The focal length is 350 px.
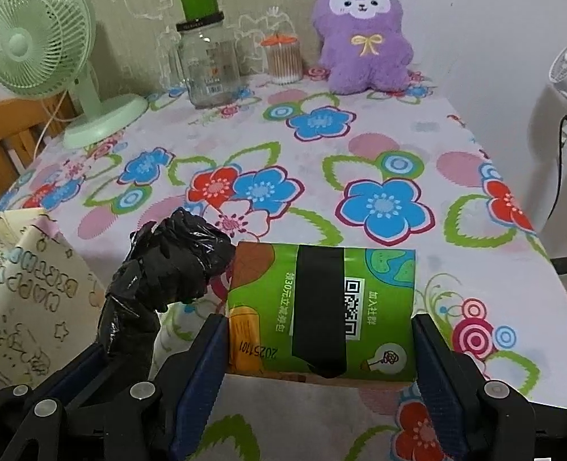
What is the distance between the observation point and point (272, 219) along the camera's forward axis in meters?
0.295

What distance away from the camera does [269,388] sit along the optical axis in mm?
189

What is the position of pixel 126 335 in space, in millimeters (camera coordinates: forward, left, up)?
(135, 68, -45)

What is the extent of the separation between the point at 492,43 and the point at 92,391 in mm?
739

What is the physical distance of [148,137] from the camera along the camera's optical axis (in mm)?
474

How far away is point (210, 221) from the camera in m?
0.304

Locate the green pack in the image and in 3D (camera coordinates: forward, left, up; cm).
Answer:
(322,314), at (11.5, -1.3, -2.8)

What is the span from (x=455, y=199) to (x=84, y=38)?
517mm

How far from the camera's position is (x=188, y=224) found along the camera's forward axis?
17.0 centimetres

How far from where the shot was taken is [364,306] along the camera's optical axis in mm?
114

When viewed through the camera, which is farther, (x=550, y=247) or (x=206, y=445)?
(x=550, y=247)

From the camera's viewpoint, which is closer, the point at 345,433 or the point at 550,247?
the point at 345,433

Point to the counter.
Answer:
(379, 161)

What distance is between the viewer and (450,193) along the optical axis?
28.5 centimetres

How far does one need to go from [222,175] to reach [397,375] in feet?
0.975

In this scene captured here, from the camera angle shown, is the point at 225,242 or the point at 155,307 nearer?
the point at 155,307

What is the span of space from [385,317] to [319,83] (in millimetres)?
484

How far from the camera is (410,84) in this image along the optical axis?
0.478 m

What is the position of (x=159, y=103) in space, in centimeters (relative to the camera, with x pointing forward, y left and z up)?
(58.2, 23.1, 22.9)
